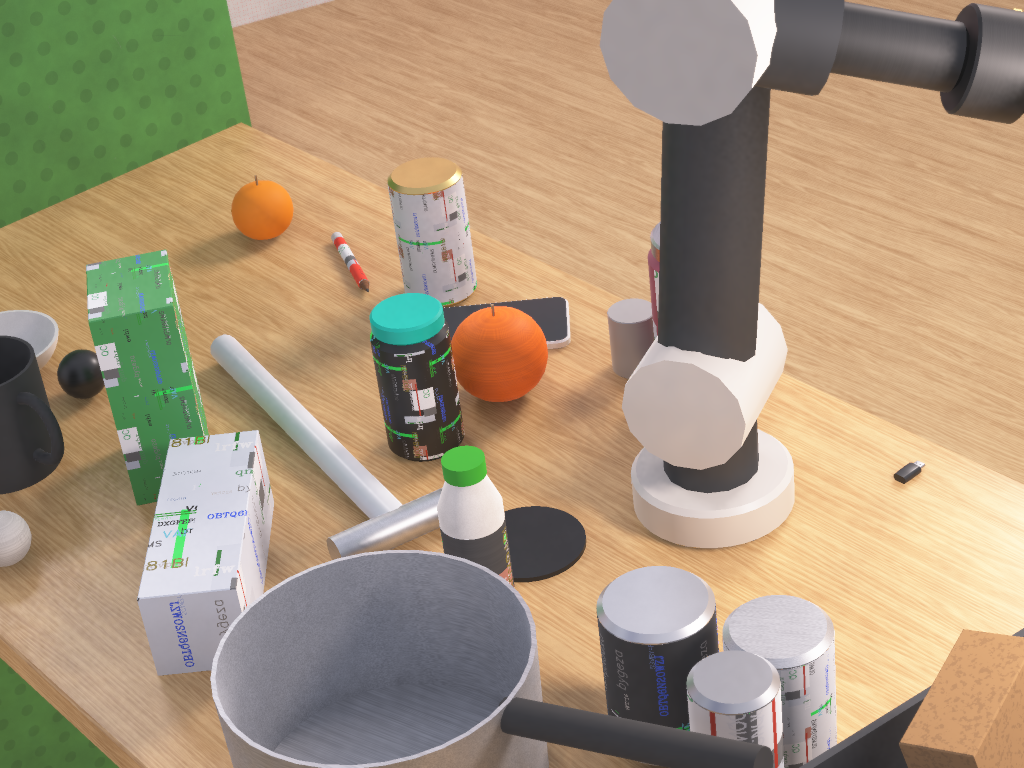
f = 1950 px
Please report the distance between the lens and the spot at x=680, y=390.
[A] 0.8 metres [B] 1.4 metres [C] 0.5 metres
[B]
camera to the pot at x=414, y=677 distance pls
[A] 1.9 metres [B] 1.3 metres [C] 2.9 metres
[B]
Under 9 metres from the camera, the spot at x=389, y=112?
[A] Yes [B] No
[A]
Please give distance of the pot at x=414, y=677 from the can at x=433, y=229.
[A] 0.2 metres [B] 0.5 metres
[B]
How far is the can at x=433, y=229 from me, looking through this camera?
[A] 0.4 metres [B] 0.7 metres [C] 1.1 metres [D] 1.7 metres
[D]
